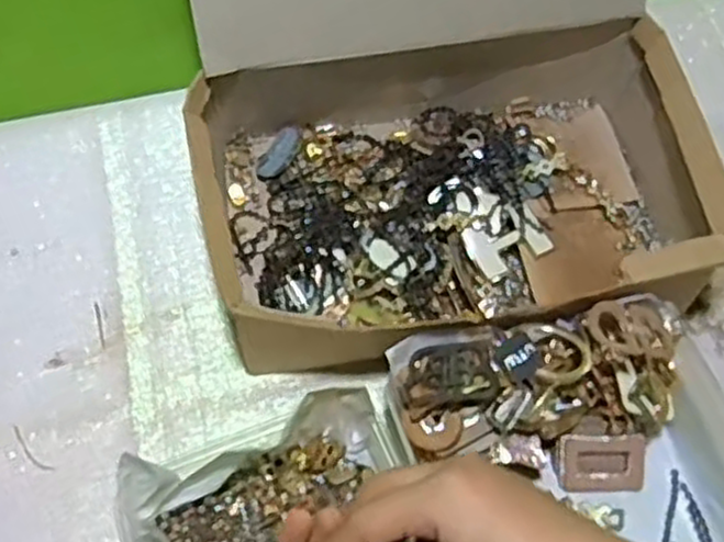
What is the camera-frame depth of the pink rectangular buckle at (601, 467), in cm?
53.9
